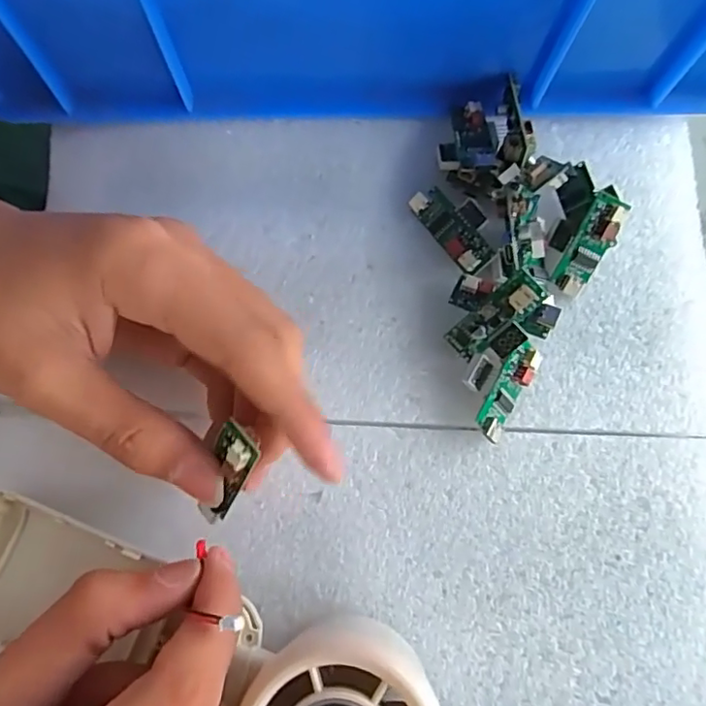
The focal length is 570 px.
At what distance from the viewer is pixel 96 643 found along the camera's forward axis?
0.154 m

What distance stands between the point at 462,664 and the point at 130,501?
129 mm

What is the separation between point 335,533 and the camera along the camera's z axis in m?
0.204

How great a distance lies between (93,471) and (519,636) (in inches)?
6.37

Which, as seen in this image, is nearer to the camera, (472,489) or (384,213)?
(472,489)

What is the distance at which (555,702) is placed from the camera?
0.645 feet

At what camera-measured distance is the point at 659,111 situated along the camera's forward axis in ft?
0.793

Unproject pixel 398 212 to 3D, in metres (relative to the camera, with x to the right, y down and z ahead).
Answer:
(0.018, -0.058, 0.232)

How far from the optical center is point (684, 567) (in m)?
0.207

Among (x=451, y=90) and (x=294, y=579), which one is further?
(x=451, y=90)

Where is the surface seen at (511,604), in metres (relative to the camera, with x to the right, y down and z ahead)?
(0.055, 0.088, 0.203)

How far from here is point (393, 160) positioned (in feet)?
0.775

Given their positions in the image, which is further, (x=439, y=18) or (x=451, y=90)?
(x=451, y=90)

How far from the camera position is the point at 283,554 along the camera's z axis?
20.2 cm

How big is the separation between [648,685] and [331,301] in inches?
6.82

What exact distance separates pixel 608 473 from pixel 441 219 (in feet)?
0.374

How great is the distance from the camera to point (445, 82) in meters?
0.234

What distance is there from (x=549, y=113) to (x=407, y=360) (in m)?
0.123

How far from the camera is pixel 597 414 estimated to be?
0.710ft

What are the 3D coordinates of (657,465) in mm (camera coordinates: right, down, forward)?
(111, 41, 212)

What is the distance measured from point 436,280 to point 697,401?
0.107m
